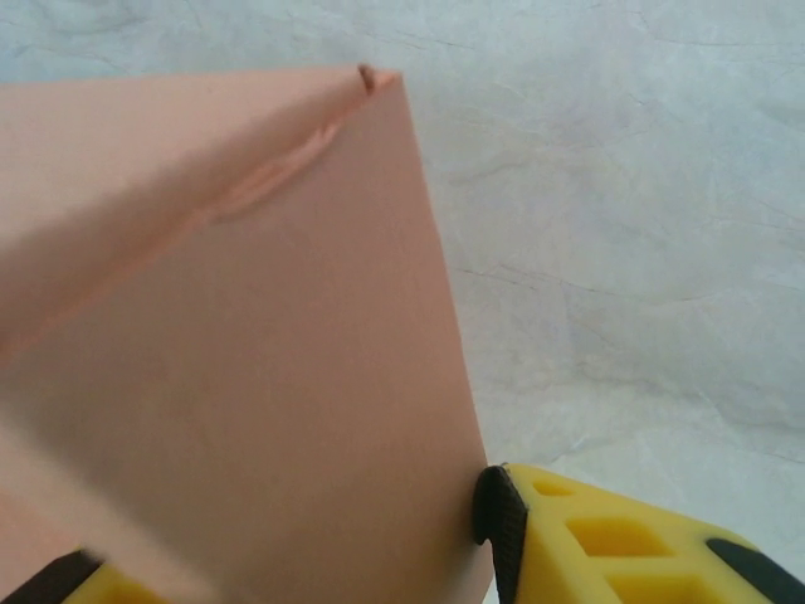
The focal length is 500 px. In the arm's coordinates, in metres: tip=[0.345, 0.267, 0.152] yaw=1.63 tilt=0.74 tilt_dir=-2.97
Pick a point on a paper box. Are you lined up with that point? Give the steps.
Paper box: at (235, 405)
Where the gripper would land, going straight down: (404, 490)
Error right in the image ~ -0.013 m
Error up in the image ~ 0.012 m
Image right, in the arm's axes = (cos(yaw), sin(yaw)) = (cos(1.63), sin(1.63)) = (-0.059, 0.998)
Image up, in the arm's axes = (-sin(yaw), cos(yaw)) = (-0.998, -0.059)
Move = error right * image right + error up * image up = -0.013 * (-0.059, 0.998) + 0.012 * (-0.998, -0.059) = (-0.011, -0.014) m
Goal = tip + move = (0.345, 0.267) + (-0.011, -0.014) = (0.334, 0.253) m
Distance to move = sqrt((-0.011)**2 + (-0.014)**2) = 0.018 m
Lined up (within 0.02 m)? 0.018 < 0.02, so yes
